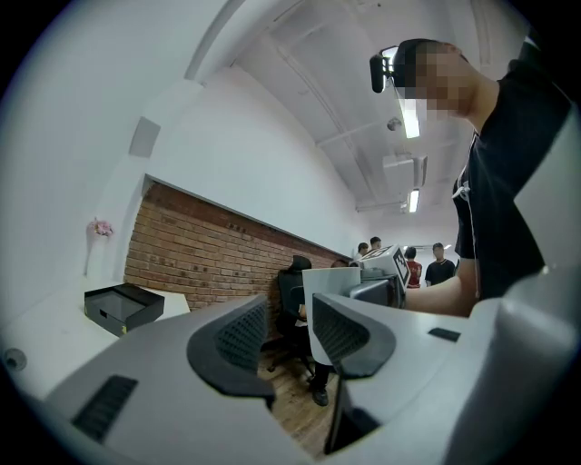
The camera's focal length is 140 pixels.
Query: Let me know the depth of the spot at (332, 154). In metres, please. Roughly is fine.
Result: 2.2 m or so.
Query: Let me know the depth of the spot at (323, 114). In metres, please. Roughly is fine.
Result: 1.6 m or so.
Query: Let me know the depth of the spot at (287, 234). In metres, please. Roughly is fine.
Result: 1.6 m or so.
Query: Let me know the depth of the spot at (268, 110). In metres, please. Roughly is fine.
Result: 1.3 m or so.
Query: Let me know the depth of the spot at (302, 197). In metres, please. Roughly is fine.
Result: 1.7 m or so.
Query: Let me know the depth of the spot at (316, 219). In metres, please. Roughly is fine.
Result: 1.9 m or so.
